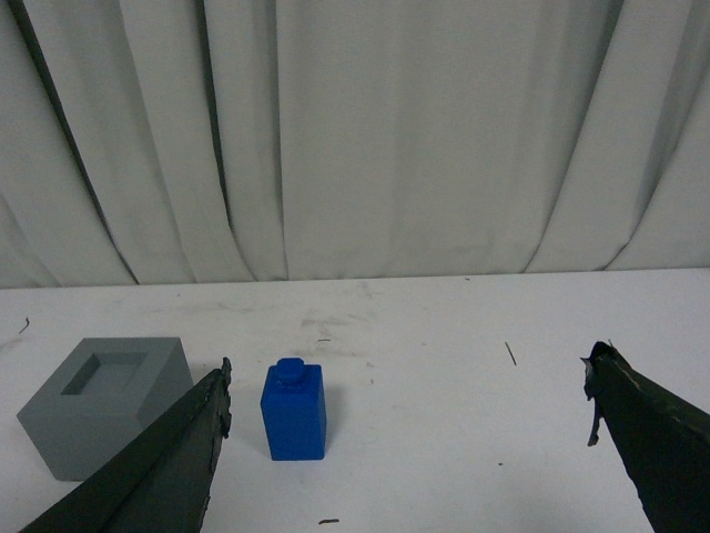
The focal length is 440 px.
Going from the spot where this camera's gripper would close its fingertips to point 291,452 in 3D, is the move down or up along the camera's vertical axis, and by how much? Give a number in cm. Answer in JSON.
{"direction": "down", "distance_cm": 12.9}

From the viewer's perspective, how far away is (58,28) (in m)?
0.42

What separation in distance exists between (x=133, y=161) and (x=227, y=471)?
356mm

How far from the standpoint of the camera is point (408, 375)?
0.46 meters

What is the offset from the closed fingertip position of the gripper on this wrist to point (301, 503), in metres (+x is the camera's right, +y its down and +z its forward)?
(-0.050, 0.158, 0.241)

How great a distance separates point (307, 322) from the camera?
542 mm

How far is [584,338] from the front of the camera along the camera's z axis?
1.661 ft

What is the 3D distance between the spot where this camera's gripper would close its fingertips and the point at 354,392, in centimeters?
35.6

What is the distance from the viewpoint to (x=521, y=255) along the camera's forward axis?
607mm

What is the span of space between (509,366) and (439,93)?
0.30 metres

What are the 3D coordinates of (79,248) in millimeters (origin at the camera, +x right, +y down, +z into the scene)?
(-361, -31, 573)

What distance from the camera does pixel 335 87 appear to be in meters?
0.46

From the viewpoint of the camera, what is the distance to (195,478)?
0.274ft

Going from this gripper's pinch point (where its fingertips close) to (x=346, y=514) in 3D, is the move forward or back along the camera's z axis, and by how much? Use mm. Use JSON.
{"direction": "forward", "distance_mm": 234}

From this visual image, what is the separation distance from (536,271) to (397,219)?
223 millimetres

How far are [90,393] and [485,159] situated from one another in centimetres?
46.1

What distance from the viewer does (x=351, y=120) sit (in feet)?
1.58

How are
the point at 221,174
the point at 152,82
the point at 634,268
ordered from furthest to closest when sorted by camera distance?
the point at 634,268 > the point at 221,174 > the point at 152,82

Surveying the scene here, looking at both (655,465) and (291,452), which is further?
(291,452)

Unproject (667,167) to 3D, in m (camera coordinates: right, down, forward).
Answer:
(0.377, -0.127, 0.528)

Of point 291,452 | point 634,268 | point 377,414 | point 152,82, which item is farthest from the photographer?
point 634,268

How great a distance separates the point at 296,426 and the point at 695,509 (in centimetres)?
30.9

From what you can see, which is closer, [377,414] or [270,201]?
[377,414]

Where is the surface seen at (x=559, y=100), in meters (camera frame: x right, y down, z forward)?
(0.227, -0.190, 0.487)

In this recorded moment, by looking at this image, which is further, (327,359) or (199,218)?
(199,218)

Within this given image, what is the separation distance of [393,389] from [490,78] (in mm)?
340

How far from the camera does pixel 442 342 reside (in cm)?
50.5
